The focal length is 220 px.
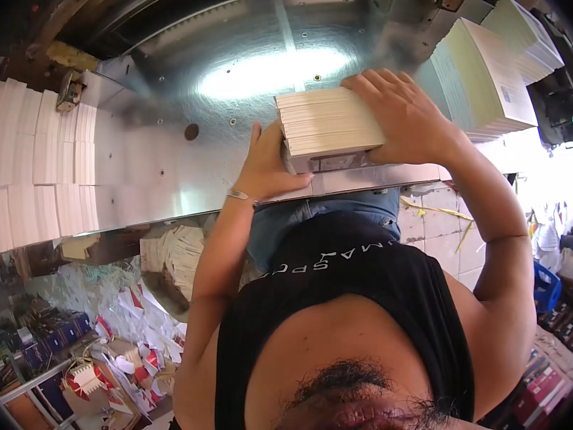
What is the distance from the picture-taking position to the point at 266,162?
368 mm

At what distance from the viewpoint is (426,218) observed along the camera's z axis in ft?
3.57

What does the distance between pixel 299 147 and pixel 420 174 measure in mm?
287

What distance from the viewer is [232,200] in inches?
14.95

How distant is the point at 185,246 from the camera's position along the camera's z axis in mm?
734

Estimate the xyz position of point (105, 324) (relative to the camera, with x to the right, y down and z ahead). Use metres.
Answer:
(-1.597, 0.981, 1.289)

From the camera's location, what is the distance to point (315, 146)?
26.4 cm

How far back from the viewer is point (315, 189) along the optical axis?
418 mm

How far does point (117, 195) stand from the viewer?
1.659 feet

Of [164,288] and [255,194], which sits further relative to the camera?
[164,288]

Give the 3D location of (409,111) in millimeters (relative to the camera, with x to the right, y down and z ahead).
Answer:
(143, -119, 206)

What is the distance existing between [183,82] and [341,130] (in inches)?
16.89

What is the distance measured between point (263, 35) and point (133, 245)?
3.031 ft

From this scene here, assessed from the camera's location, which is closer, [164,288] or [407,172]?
[407,172]

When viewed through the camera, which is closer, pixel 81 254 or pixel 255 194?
pixel 255 194

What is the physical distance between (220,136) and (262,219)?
0.23m

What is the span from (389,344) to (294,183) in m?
0.29

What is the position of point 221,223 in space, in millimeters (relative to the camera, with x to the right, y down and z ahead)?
(-112, 14, 373)

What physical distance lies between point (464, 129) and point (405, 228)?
2.926 ft

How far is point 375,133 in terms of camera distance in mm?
248

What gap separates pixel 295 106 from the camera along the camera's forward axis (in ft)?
0.87
